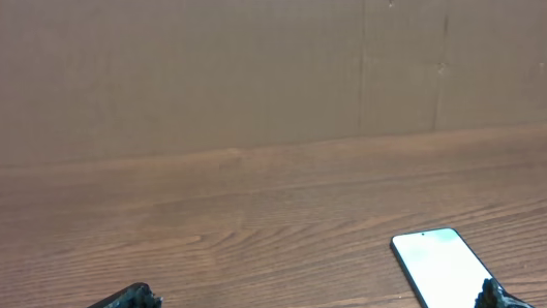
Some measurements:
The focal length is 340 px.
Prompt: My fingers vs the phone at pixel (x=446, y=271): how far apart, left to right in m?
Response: 0.122 right

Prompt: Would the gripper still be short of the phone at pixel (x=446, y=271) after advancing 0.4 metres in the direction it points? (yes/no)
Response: No

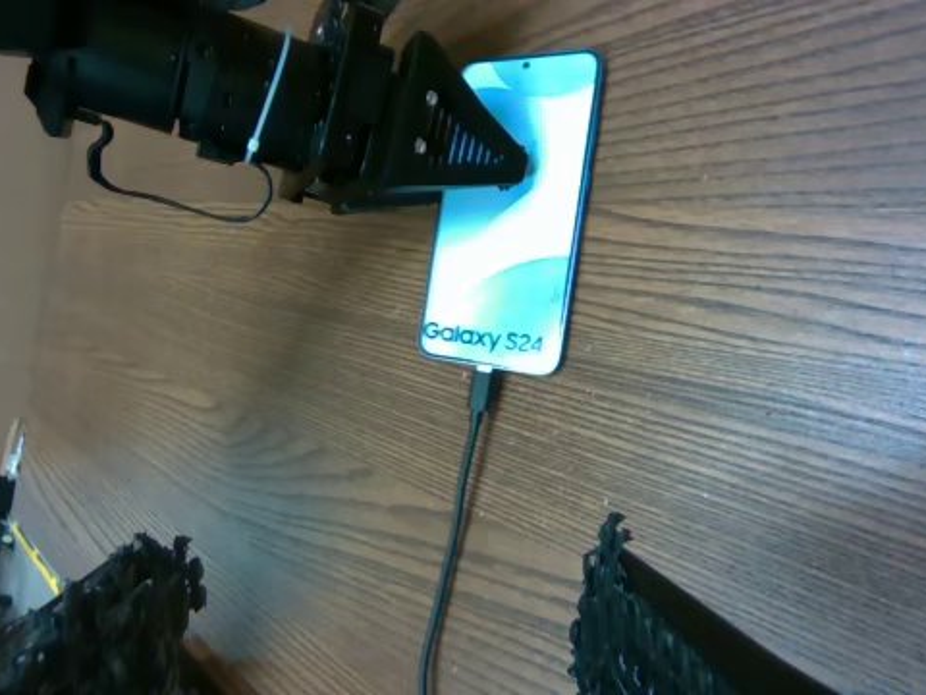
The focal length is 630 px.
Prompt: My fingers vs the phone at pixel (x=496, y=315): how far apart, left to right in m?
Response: 0.053 right

